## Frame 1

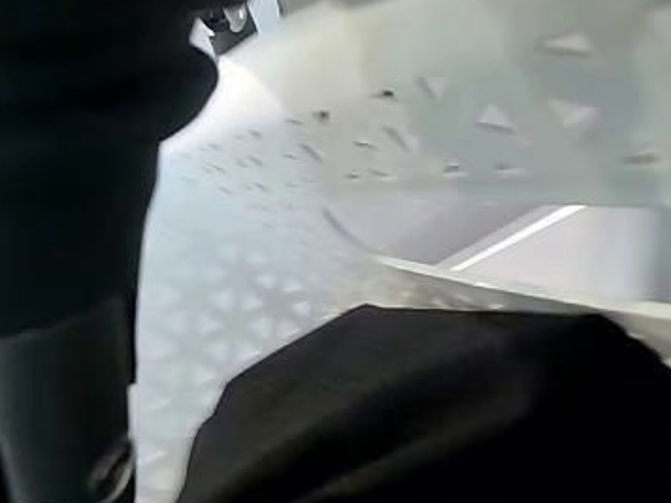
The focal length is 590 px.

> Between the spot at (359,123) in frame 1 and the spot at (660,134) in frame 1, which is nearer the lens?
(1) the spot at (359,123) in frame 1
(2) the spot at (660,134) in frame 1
(2) the spot at (660,134) in frame 1
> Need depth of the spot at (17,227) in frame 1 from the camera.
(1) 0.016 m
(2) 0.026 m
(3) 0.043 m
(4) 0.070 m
(4) 0.070 m
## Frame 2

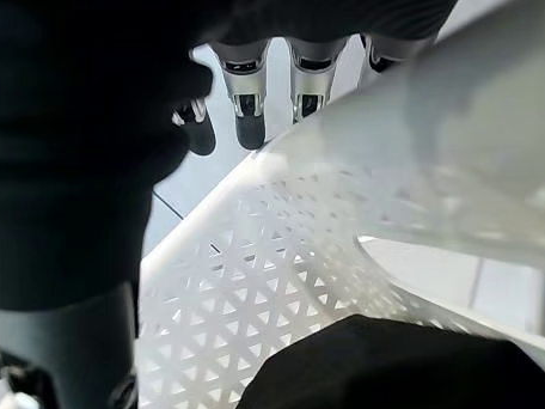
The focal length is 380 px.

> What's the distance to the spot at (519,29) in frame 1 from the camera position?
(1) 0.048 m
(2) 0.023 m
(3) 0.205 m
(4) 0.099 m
(4) 0.099 m
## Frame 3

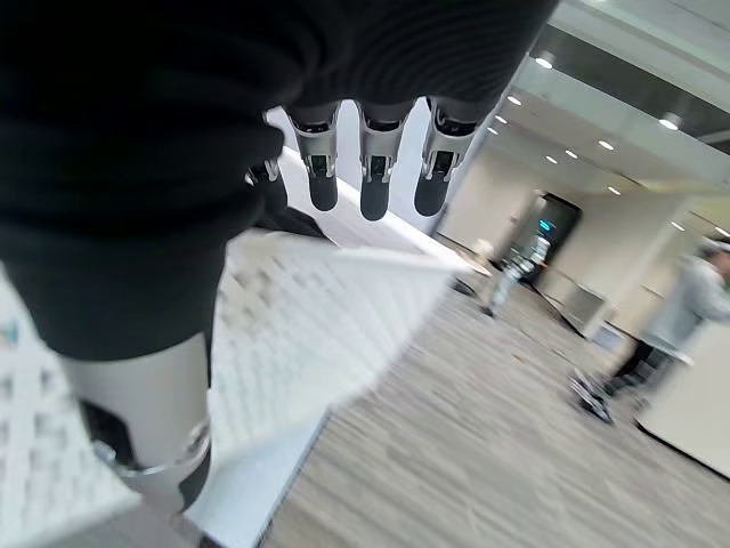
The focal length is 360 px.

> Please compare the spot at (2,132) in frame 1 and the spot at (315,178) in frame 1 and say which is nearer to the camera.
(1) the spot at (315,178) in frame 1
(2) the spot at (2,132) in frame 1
(2) the spot at (2,132) in frame 1
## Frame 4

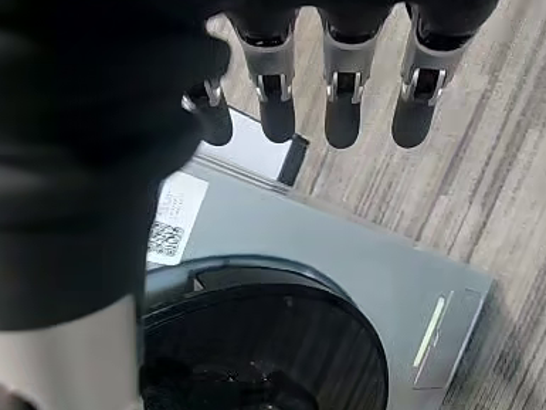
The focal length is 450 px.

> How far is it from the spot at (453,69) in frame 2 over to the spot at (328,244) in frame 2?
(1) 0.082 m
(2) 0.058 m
(1) 0.082 m
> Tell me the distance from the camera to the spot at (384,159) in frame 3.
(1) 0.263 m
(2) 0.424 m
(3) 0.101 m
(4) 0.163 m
(4) 0.163 m
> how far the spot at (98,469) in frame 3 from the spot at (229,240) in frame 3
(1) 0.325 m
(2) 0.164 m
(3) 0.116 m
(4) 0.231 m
(2) 0.164 m
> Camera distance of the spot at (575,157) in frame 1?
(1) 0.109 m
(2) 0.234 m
(1) 0.109 m
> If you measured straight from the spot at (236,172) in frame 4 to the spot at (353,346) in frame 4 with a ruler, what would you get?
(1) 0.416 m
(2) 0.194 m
(2) 0.194 m
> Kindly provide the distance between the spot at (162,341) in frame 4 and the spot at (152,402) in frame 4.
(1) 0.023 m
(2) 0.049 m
(2) 0.049 m
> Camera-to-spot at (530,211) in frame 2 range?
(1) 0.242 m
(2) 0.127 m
(2) 0.127 m
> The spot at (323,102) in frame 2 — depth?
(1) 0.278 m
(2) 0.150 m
(2) 0.150 m
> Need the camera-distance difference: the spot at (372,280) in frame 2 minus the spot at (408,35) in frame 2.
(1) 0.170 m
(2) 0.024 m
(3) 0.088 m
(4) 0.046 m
(3) 0.088 m
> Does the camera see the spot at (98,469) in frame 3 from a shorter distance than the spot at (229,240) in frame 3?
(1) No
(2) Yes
(1) No
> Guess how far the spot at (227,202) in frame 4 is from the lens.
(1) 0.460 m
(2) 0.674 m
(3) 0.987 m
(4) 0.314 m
(4) 0.314 m
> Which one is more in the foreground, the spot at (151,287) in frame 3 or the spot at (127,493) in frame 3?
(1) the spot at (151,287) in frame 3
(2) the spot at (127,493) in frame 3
(1) the spot at (151,287) in frame 3
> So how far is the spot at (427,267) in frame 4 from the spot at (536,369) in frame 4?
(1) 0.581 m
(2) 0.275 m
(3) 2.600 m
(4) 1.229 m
(2) 0.275 m
